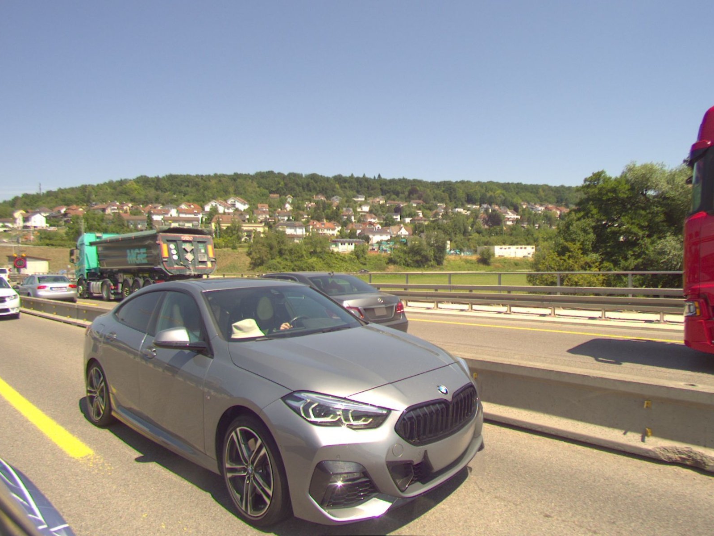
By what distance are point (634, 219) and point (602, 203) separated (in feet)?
13.3

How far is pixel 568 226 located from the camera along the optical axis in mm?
45313

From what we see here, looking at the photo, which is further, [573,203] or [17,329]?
[573,203]

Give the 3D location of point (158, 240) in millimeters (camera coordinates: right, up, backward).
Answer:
(-8299, 1135, -19098)

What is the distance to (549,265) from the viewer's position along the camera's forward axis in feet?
156

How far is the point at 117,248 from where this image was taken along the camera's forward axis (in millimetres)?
22348

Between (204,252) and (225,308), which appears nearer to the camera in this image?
(225,308)

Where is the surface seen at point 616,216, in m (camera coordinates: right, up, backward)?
(26.46, 5.08, -44.29)

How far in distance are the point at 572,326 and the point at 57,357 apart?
440 inches

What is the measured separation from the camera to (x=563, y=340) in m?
8.88

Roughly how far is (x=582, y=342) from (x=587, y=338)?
1.65ft

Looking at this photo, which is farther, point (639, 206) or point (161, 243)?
point (639, 206)

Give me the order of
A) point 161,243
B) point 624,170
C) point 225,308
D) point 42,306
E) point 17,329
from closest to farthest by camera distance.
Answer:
point 225,308 → point 17,329 → point 42,306 → point 161,243 → point 624,170

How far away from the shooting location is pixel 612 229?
146ft

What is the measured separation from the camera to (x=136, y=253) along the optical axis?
20.8m

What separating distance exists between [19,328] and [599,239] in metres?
49.5

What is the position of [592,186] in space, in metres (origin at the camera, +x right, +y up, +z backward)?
(25.79, 8.60, -47.56)

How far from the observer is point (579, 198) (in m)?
48.9

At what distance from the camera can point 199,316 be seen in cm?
562

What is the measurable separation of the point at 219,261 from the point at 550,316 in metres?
14.3

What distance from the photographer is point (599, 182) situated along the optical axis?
4670 cm

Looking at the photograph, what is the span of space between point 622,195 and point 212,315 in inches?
1883

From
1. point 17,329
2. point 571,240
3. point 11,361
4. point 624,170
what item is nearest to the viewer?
point 11,361
